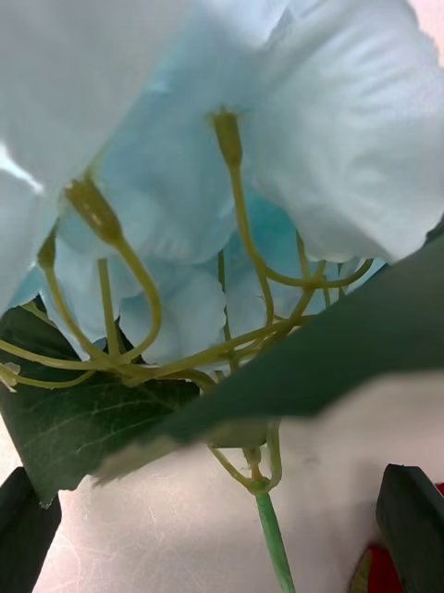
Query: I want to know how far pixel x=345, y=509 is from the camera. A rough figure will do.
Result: 136 millimeters
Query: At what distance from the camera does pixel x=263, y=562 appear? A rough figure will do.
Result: 133 millimeters
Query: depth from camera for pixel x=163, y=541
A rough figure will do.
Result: 130 millimeters
